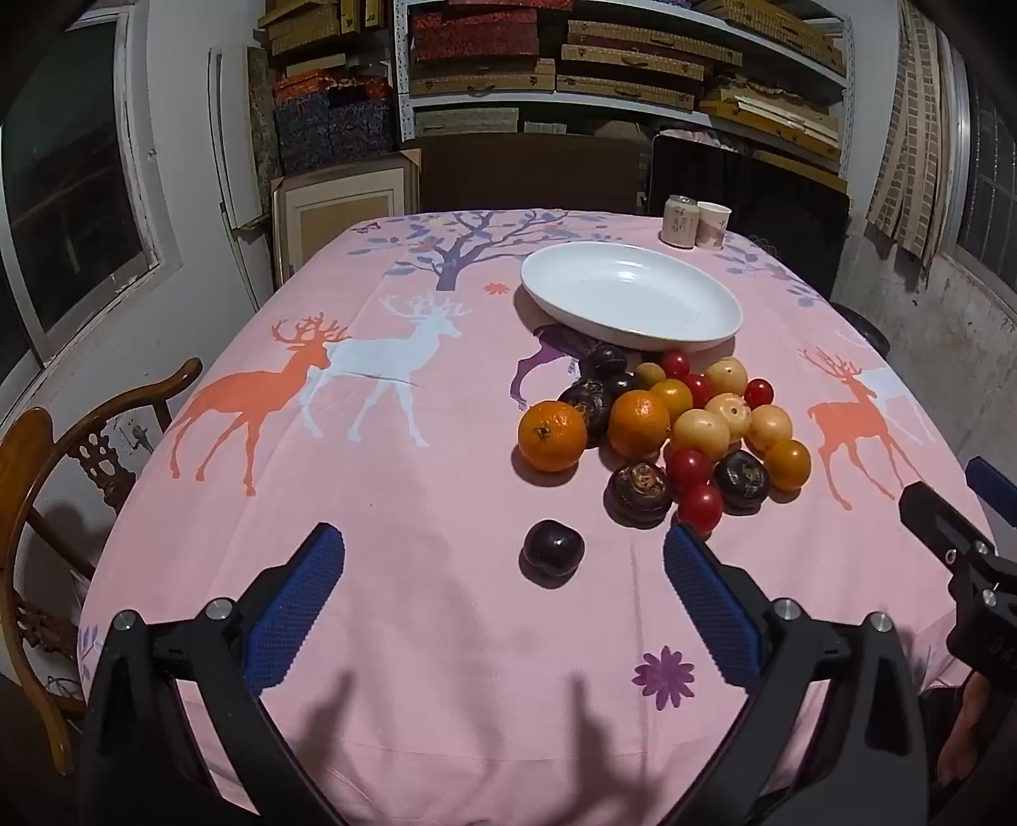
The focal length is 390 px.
Give me the width of the lone dark plum, please. (in centimetres) Roughly is fine. Write numbers in words. Answer: three centimetres
Depth reading at the pink deer-print tablecloth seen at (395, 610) in centimetres? Roughly is fine. Write numbers in words. Answer: eighteen centimetres
Find the distance between the lone dark plum and the camera. (in centimetres) Roughly is fine. Write numbers in words. Answer: nineteen centimetres
